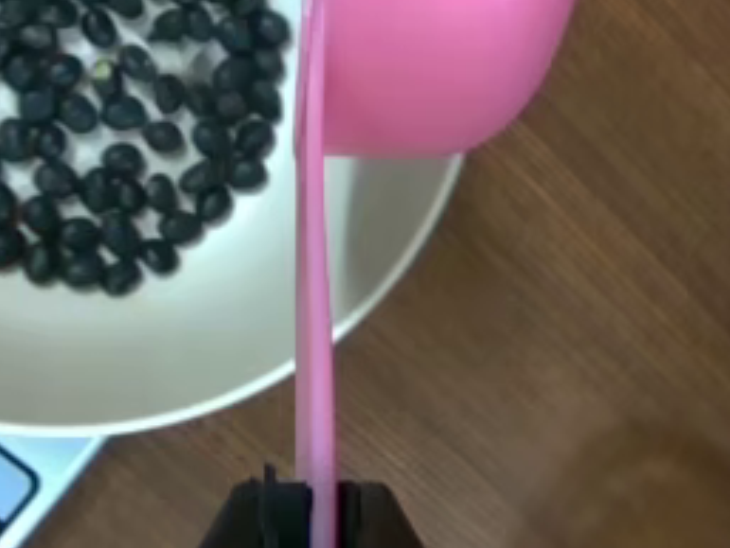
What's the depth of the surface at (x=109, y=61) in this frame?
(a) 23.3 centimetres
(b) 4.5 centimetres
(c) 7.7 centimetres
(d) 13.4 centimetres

a

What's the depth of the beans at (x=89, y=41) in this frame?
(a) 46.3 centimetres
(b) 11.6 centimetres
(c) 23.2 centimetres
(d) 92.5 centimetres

c

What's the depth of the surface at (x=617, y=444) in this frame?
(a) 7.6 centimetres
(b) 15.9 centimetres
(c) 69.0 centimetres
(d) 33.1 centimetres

d

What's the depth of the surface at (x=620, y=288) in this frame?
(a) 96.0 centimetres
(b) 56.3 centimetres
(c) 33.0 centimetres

c

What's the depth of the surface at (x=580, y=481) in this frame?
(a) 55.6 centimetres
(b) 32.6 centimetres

b

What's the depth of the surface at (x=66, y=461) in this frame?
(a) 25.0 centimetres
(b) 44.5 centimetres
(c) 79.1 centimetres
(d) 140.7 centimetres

a

